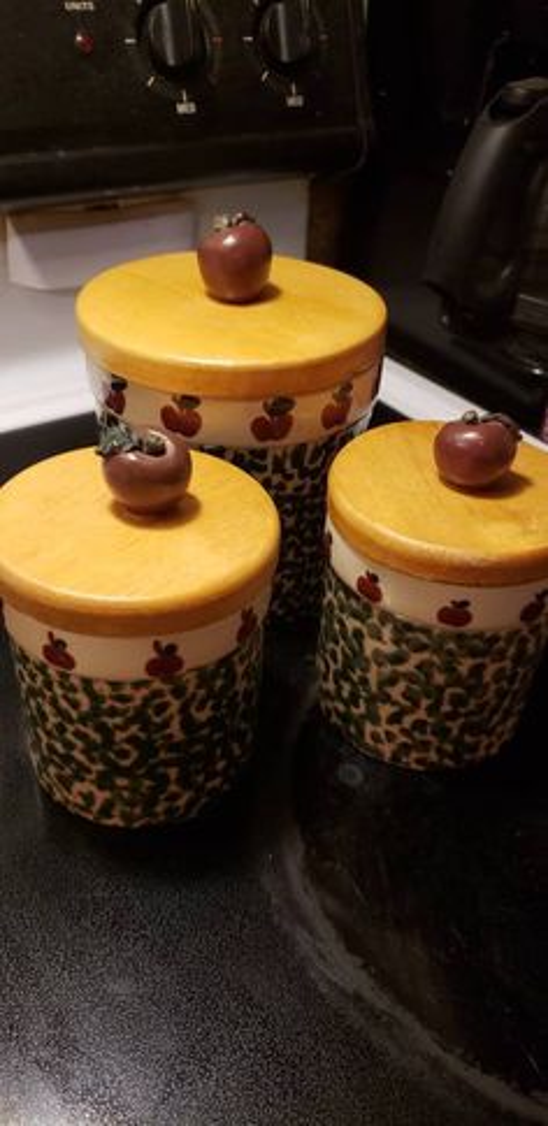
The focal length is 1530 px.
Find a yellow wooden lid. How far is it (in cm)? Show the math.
Position in the image: (231, 335)
Edges: (80, 323), (384, 333)
Apparent span = sqrt((384 - 80)^2 + (333 - 323)^2) = 304 px
True span ≈ 16.0 cm
Depth = focal length * true span / apparent span = 1530 * 16.0 / 304 = 80.5 cm
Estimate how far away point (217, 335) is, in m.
0.793
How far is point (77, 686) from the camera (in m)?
0.696
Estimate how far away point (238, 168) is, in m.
0.928
